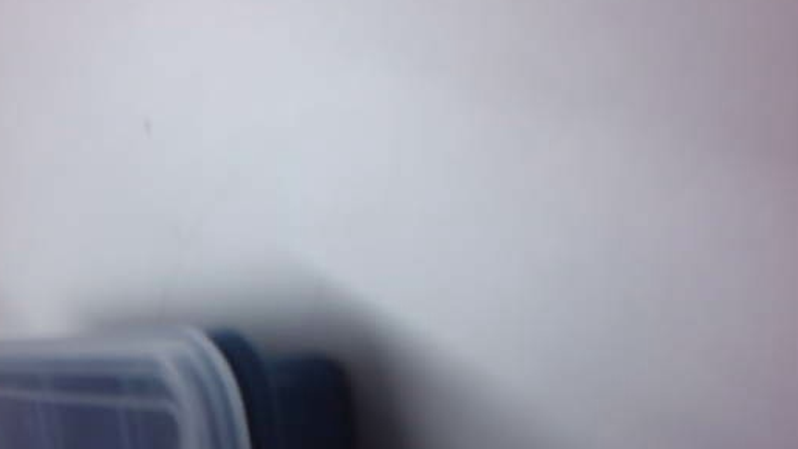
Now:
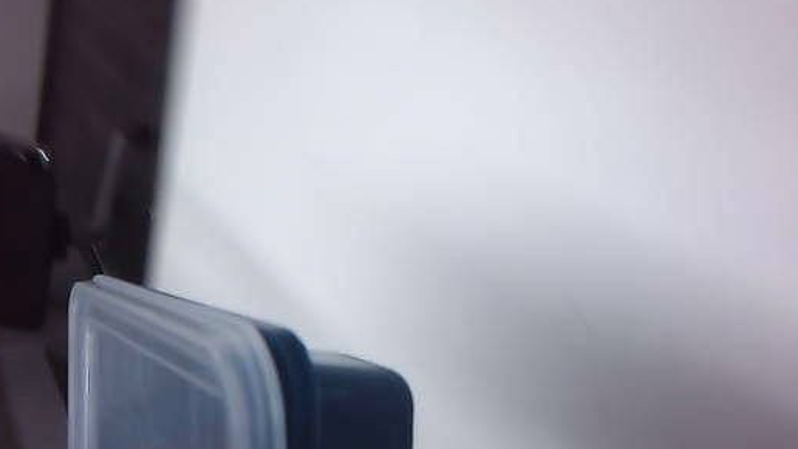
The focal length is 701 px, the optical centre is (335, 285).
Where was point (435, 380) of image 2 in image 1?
[58, 267]
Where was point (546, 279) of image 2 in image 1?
[123, 99]
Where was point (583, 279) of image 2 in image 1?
[154, 85]
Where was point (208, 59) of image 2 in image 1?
out of view
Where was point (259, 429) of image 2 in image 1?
moved
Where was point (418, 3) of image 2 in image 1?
out of view
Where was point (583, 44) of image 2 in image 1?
out of view
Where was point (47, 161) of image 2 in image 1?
out of view
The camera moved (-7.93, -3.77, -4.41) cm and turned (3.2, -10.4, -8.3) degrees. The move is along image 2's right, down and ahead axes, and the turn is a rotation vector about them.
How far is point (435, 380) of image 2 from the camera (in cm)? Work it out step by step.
Match in image 1: (58, 267)
Lens distortion: small
Corrected for the turn = (58, 267) rotated by (-3.2, 10.4, 8.3) degrees = (199, 277)
Parallax in x = 199 − 435 = -236 px
Pixels from centre = 199 − 335 = -136 px
Depth = (focal length × move right − pixels from centre × move ahead) ÷ parallax = (701 × (-7.93) − (-136) × (-4.41)) ÷ (-236) = (-5558.93 − 599.76) ÷ (-236) = -6158.69 ÷ (-236) = 26.1 cm
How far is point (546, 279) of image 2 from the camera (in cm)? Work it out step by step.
Match in image 1: (123, 99)
Lens distortion: small
Corrected for the turn = (123, 99) rotated by (-3.2, 10.4, 8.3) degrees = (282, 128)
Parallax in x = 282 − 546 = -264 px
Pixels from centre = 282 − 335 = -53 px
Depth = (focal length × move right − pixels from centre × move ahead) ÷ parallax = (701 × (-7.93) − (-53) × (-4.41)) ÷ (-264) = (-5558.93 − 233.73) ÷ (-264) = -5792.66 ÷ (-264) = 21.9 cm
